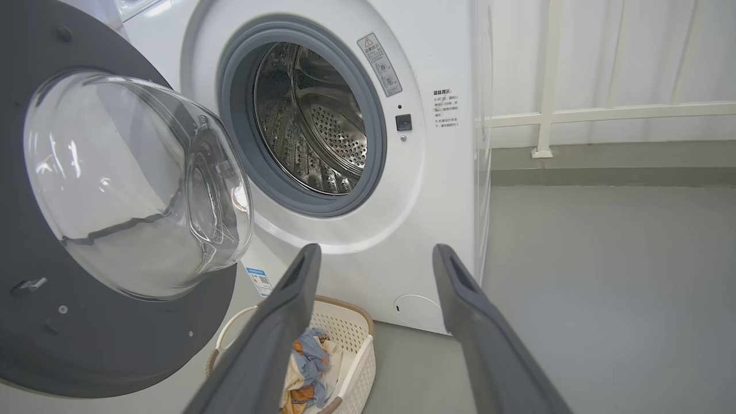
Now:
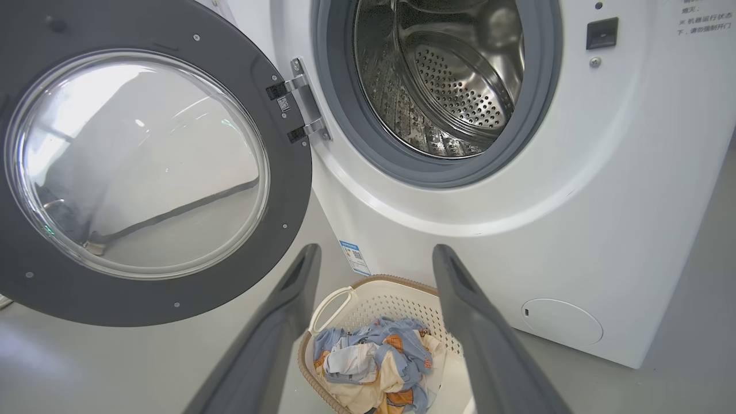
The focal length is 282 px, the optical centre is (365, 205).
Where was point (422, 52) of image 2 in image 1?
[316, 109]
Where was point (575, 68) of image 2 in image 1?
[394, 141]
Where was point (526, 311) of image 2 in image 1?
[397, 308]
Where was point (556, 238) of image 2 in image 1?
[402, 248]
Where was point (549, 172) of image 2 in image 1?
[392, 204]
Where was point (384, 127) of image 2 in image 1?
[282, 169]
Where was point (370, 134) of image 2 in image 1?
[270, 175]
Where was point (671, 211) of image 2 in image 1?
[455, 226]
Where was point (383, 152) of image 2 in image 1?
[281, 189]
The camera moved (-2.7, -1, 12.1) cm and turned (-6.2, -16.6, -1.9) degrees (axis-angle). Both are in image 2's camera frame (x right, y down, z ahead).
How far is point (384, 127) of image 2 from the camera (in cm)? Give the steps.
Same point in image 1: (282, 169)
Lens distortion: small
Without the rotation = (282, 169) rotated by (6.2, 16.6, 1.9) degrees = (367, 138)
Disparity in x = 367 - 384 = -17 px
Pixels from centre = 367 - 365 = 2 px
Depth = (focal length × move right - pixels from centre × move ahead) / disparity = (282 × (-2.7) - 2 × 12.1) / (-17) = (-761.4 - 24.2) / (-17) = -785.6 / (-17) = 46.2 cm
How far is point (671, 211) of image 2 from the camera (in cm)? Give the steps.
Same point in image 1: (455, 226)
Lens distortion: too large to triangulate
Depth by eye ≈ 23.1 cm
